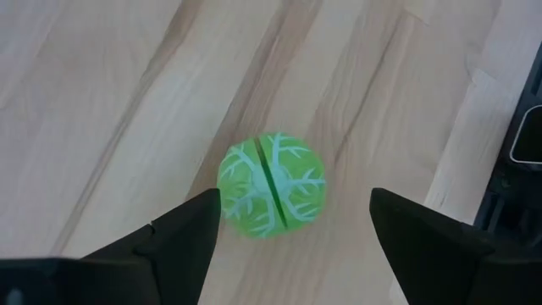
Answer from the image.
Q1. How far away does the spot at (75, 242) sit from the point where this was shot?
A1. around 0.134 metres

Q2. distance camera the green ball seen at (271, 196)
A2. around 0.115 metres

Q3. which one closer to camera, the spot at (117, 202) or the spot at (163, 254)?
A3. the spot at (163, 254)

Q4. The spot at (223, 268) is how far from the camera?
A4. around 0.151 metres

